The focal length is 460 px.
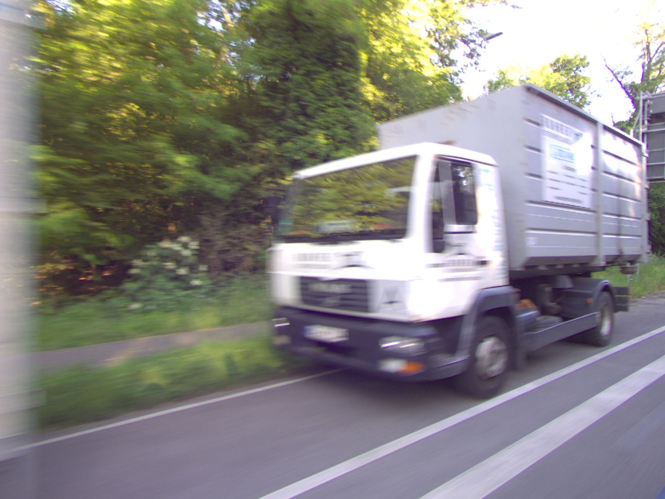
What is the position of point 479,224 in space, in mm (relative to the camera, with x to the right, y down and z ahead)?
(1432, -235, 4440)

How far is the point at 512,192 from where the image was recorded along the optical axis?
17.2 ft

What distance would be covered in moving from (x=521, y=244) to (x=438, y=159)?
5.54ft

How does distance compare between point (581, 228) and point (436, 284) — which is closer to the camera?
point (436, 284)

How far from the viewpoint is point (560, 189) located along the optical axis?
561 centimetres

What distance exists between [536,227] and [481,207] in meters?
1.15

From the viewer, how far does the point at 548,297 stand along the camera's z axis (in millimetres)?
6147

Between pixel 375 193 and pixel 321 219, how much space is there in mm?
1218

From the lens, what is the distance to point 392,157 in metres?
4.30

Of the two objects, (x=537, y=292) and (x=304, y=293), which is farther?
(x=537, y=292)

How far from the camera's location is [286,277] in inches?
203

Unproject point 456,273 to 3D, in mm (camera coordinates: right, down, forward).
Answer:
(1134, 209, 4177)

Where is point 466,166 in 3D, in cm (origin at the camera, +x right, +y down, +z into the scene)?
(146, -87, 497)

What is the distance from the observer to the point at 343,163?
192 inches

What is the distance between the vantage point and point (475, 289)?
4.31 m

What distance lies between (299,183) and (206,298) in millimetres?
5350

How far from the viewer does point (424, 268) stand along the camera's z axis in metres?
3.91

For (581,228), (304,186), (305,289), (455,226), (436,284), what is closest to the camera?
(436,284)

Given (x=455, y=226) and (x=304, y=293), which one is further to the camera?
(x=304, y=293)

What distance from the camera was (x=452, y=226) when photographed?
13.7 ft

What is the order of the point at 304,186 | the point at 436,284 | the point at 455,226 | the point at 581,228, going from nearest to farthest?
1. the point at 436,284
2. the point at 455,226
3. the point at 304,186
4. the point at 581,228

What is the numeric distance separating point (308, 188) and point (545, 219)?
282 cm

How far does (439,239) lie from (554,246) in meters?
2.35
